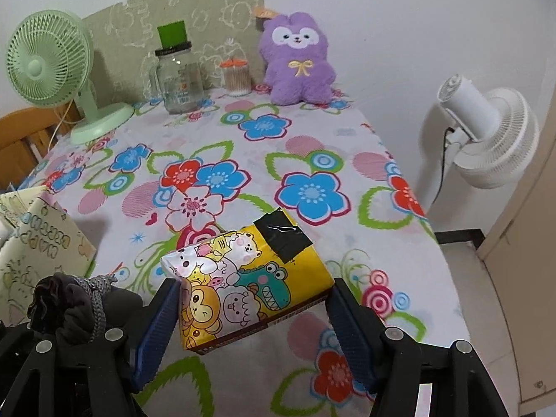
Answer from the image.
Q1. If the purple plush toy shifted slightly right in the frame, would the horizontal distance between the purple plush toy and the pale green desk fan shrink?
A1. No

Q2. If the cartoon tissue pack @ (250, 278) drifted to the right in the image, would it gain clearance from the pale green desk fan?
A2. Yes

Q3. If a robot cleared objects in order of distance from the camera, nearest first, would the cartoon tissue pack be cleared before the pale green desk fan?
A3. Yes

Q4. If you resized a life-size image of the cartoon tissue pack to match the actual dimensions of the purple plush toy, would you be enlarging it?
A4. Yes

